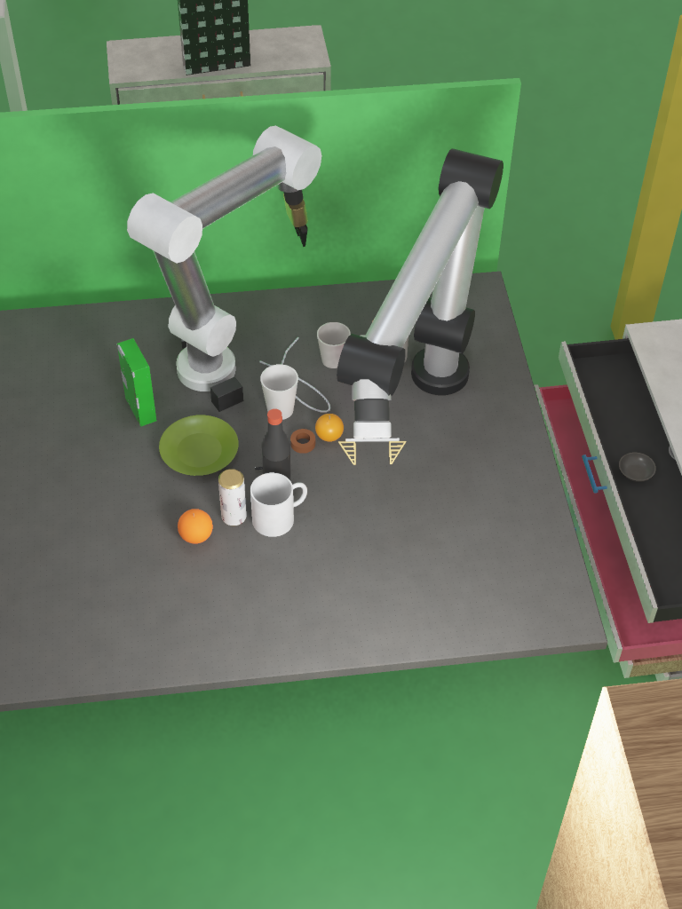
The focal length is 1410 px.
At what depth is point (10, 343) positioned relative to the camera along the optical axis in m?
3.33

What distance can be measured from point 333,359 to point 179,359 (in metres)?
0.35

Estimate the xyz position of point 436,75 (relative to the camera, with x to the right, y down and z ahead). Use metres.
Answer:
(0.349, -1.388, 5.162)

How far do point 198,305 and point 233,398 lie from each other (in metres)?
0.26

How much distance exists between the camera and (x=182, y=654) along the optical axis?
2791 millimetres

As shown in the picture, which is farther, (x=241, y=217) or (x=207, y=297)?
(x=241, y=217)

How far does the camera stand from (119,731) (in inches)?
135.41

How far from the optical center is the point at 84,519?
3001mm

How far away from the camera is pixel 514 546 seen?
2.97 meters

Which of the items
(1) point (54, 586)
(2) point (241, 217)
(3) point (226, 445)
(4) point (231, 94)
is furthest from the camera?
(4) point (231, 94)

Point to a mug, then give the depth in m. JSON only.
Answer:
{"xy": [273, 503], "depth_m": 3.029}

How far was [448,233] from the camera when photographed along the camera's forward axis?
2.88 metres

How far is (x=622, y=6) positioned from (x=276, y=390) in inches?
119.11

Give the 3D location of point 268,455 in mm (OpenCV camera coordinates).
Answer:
(-151, 3, 2952)

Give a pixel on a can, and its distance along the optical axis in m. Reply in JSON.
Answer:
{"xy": [232, 497], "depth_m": 2.915}

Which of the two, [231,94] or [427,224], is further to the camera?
[231,94]

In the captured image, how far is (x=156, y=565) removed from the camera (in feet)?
9.60

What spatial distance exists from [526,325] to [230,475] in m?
1.70

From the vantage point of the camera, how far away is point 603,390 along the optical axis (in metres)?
3.71
